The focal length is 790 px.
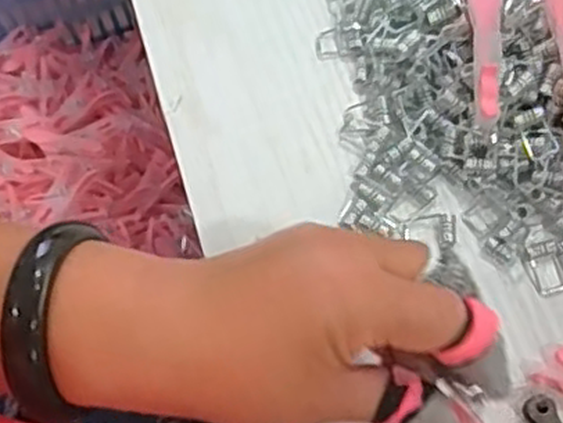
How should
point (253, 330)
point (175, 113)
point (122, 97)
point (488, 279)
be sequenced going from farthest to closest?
point (122, 97) → point (175, 113) → point (488, 279) → point (253, 330)

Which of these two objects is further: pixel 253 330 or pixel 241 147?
pixel 241 147

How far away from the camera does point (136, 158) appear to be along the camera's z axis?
32.52 inches

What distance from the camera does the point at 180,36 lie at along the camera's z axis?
15.75 inches

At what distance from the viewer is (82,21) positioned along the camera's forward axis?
986 millimetres

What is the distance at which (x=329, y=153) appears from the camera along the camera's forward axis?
369 mm

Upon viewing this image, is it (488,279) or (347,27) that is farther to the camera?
(347,27)

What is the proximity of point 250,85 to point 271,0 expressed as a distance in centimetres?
5.3

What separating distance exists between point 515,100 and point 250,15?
14.3 centimetres

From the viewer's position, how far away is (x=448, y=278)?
265 millimetres

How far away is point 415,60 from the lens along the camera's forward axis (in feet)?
1.198

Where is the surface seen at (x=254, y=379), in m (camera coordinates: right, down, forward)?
(-0.009, 0.054, 0.256)

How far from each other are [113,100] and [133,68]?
0.136m

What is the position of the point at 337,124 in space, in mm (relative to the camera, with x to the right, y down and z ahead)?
(27, -42, 376)

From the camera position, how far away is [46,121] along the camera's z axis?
837 mm

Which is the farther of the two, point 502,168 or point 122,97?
point 122,97

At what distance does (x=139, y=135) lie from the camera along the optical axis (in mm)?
834

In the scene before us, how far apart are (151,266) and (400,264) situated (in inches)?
3.48

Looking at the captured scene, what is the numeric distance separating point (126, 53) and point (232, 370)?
31.72 inches

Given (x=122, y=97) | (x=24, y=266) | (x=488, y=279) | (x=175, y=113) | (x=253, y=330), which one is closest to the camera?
(x=253, y=330)

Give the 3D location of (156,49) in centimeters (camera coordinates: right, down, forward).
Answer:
(-6.2, -8.1, 39.7)

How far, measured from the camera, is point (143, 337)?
0.260 m

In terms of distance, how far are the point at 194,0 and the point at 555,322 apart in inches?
9.37
